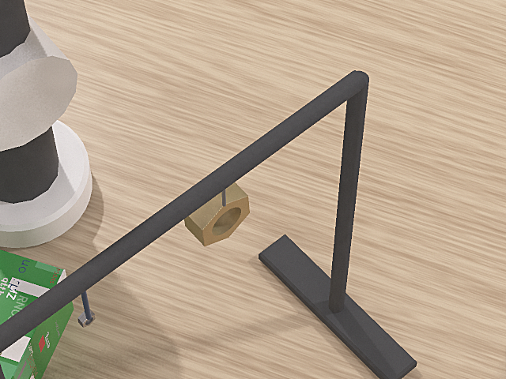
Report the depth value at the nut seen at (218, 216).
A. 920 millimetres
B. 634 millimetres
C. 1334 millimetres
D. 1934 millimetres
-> A.
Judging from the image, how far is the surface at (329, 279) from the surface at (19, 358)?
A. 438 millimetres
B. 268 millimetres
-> B.
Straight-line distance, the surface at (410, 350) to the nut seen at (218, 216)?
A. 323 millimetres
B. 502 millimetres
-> A.
